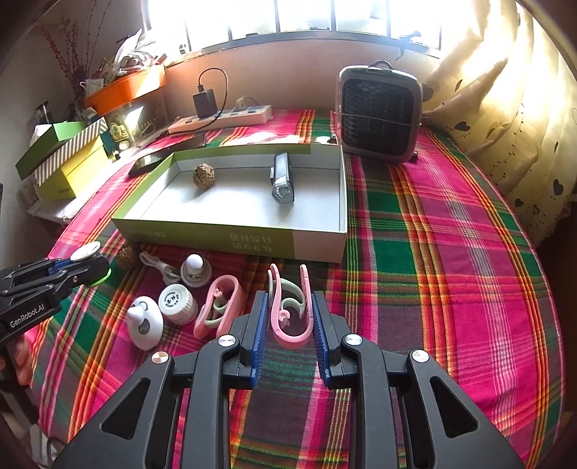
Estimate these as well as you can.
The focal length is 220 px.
The point at column 234, row 225 is at a depth of 159 mm.
From the camera's viewpoint, the farther of the point at column 255, row 96 and the point at column 342, row 105 is the point at column 255, row 96.
Between the point at column 141, row 330 and the point at column 234, row 225, the distance is 106 mm.
From where the picture was taken, the point at column 277, row 97 is about 507 mm away.
The direct distance between the point at column 426, row 338 and the point at column 342, row 105 works out to 277 mm.
